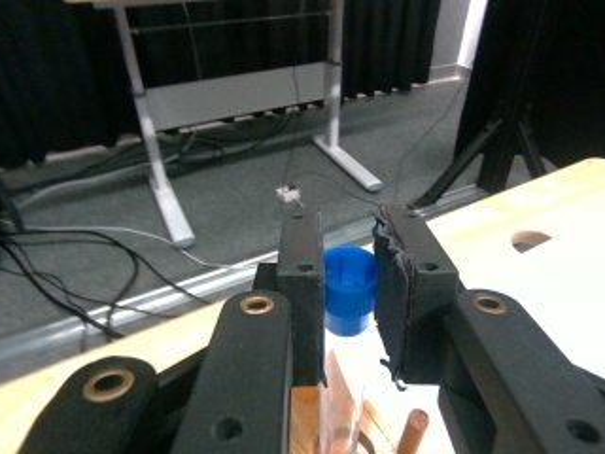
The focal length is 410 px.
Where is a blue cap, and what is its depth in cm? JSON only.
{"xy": [348, 288], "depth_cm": 9.1}
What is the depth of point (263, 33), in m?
1.85
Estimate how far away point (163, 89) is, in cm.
142.4
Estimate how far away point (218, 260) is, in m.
1.30
